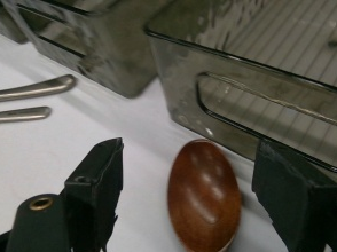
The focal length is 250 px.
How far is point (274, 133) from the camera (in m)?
0.167
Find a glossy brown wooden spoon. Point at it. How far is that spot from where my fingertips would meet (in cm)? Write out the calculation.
Where the fingertips would meet: at (183, 152), depth ≈ 11.2 cm
Glossy brown wooden spoon: at (204, 201), depth ≈ 13.6 cm
Ahead = object depth − fingertip depth = 13.6 − 11.2 = 2.4 cm
Right of the fingertips ≈ 1.4 cm
Down from the fingertips ≈ 2.8 cm
Distance = √(ahead² + right² + down²) = √(2.4² + 1.4² + 2.8²) = 3.9 cm
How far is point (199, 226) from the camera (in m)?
0.131
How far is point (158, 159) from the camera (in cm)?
17.2
